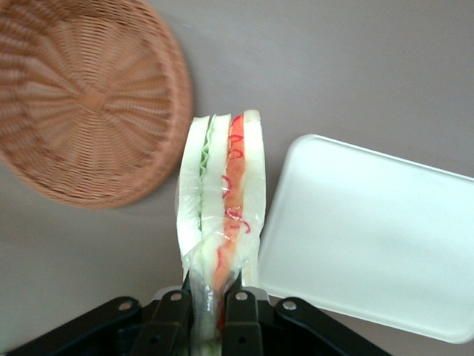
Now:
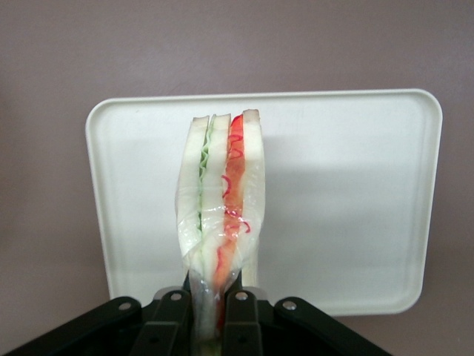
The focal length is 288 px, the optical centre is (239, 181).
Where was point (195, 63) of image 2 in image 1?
[384, 128]
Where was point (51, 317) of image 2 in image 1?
hidden
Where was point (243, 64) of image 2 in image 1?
[417, 139]
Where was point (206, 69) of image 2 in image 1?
[390, 134]
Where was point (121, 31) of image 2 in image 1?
[342, 89]
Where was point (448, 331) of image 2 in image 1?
out of view
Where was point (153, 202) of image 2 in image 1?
[312, 213]
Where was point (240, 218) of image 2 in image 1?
moved
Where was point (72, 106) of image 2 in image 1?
[284, 129]
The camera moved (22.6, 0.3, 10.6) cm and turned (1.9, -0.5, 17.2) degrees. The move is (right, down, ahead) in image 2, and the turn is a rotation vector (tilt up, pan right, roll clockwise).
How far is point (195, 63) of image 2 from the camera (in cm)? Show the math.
Match in image 1: (384, 128)
Lens distortion: small
Corrected for the turn = (384, 128) rotated by (-1.9, 0.5, -17.2) degrees = (365, 97)
Parallax in x = 365 - 195 = 170 px
Pixels from centre = 365 - 239 = 126 px
Depth = (focal length * move right - pixels from centre * move ahead) / parallax = (288 * 22.6 - 126 * 10.6) / 170 = (6508.8 - 1335.6) / 170 = 5173.2 / 170 = 30.4 cm
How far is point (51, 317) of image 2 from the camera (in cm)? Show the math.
Match in image 1: hidden, so can't triangulate
Depth: about 36.5 cm
